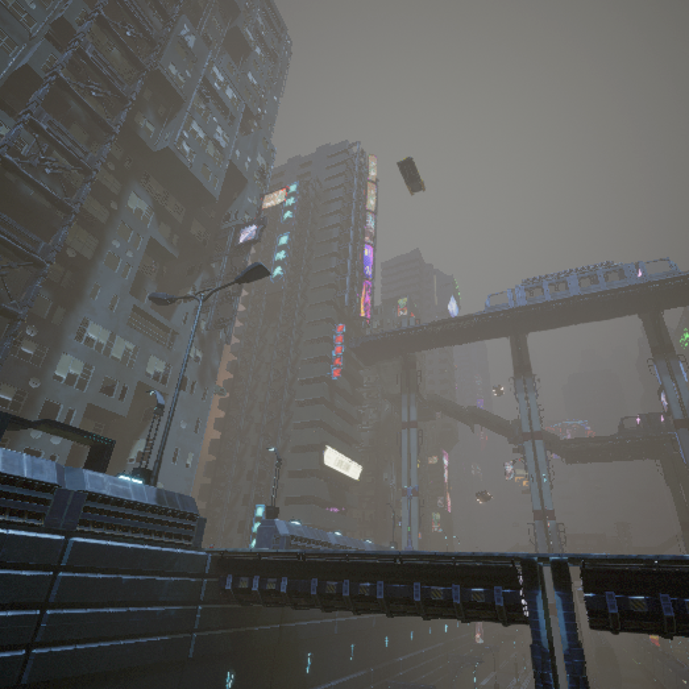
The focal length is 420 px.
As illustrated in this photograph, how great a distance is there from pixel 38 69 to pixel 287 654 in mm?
38172

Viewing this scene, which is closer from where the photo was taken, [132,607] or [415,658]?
[132,607]

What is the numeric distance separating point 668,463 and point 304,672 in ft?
168

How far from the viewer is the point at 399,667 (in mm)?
32026

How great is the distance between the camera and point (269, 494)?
4655 centimetres

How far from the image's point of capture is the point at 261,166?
1890 inches

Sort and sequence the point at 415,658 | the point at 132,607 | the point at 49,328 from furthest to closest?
the point at 415,658 → the point at 49,328 → the point at 132,607

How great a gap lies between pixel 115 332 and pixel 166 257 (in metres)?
9.84

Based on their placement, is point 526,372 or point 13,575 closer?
point 13,575

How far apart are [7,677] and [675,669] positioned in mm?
64511

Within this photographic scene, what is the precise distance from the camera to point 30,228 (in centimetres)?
2793

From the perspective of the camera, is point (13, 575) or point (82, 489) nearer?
point (13, 575)

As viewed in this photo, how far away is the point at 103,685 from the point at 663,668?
6576cm

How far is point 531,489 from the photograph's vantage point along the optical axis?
1826 inches

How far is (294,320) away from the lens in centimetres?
5808

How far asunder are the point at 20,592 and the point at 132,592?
140 inches

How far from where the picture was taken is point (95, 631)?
12906 millimetres

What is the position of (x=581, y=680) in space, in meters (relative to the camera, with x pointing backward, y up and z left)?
(-10.94, -9.29, -6.56)

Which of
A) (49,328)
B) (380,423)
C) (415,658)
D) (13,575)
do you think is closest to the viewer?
(13,575)

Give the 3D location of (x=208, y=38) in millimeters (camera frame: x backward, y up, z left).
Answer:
(-48841, 33560, 14821)

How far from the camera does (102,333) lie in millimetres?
30925

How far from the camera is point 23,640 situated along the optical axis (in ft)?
37.0

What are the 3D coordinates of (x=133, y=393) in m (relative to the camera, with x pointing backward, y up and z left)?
(-32.14, -3.74, 15.67)
